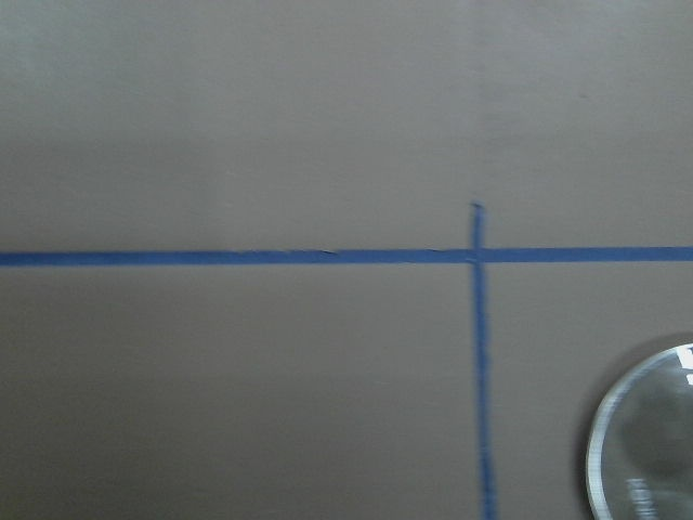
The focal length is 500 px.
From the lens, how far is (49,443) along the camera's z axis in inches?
13.65

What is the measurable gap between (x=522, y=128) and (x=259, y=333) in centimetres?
23.1

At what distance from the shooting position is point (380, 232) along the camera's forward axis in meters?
0.350

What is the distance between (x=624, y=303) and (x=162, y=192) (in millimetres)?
329

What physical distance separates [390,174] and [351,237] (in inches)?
2.02

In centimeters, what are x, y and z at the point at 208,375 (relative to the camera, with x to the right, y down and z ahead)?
(-9.6, 7.8, 34.8)

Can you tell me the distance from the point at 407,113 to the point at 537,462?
25.7 cm

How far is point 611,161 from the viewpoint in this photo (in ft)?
1.148

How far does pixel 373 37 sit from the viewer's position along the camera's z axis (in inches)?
13.85

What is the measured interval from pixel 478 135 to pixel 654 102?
12.6cm

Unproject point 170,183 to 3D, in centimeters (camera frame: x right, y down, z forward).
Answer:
(-12.3, -5.5, 35.0)

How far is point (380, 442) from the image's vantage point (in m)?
0.347

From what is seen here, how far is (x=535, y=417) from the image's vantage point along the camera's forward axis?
1.138ft

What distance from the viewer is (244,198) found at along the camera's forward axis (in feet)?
1.149

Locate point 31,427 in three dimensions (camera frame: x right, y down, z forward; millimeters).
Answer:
(-218, 114, 347)

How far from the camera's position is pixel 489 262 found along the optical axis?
349mm

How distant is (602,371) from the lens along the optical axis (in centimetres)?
34.7

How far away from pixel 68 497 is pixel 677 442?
422mm
